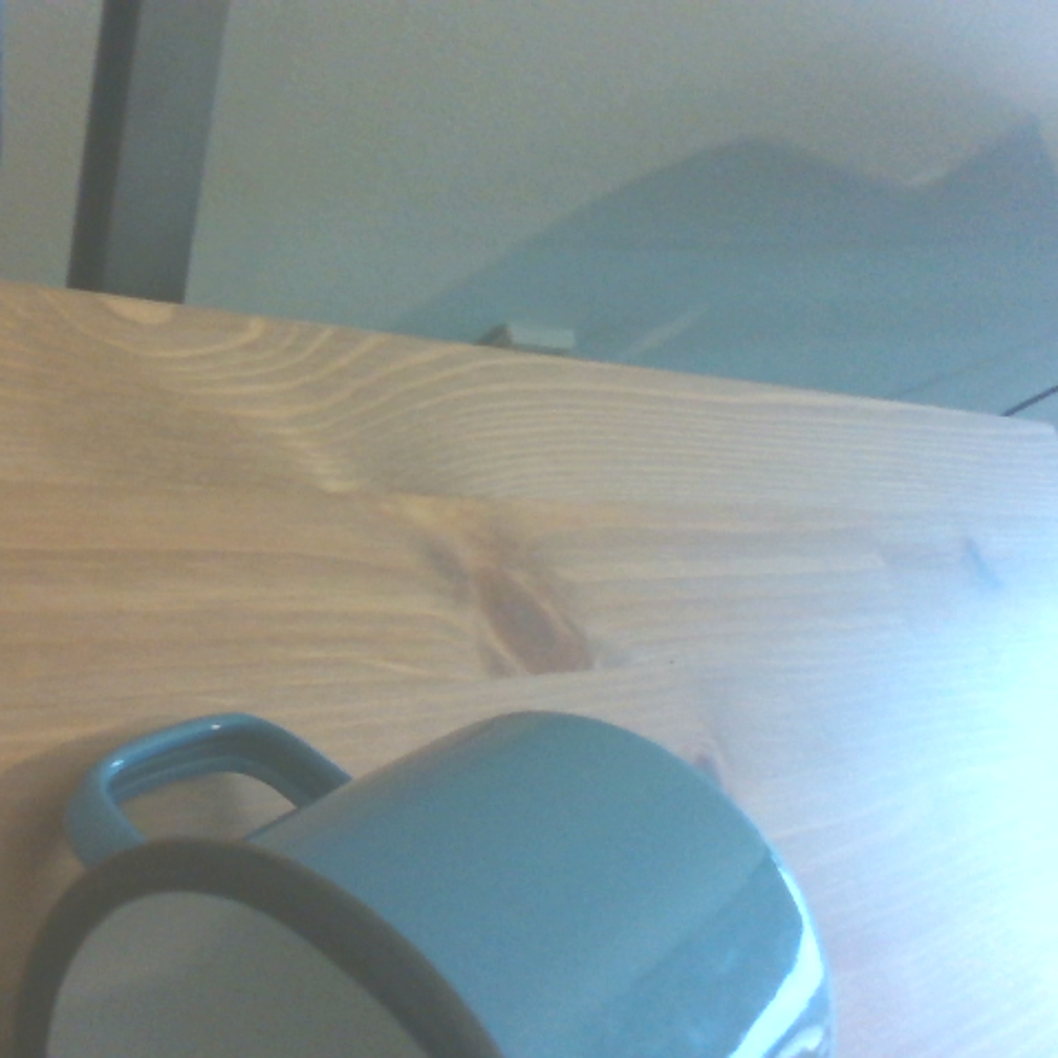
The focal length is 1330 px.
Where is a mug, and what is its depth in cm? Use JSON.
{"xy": [530, 891], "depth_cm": 15.7}
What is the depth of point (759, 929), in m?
0.174
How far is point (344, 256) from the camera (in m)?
0.793
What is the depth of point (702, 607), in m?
0.342
